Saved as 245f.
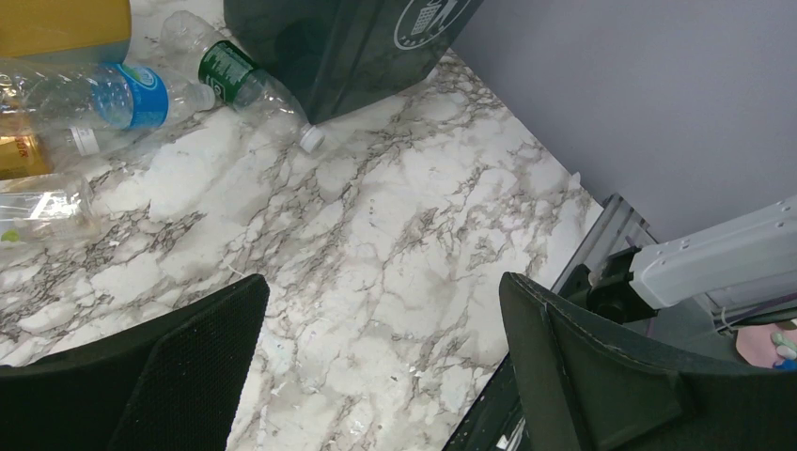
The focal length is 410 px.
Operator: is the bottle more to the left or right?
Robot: Left.
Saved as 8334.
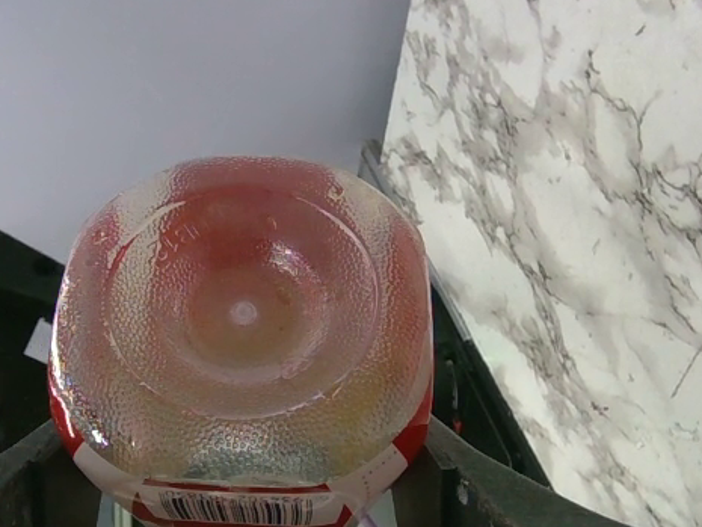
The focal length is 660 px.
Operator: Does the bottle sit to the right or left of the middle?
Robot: Left.
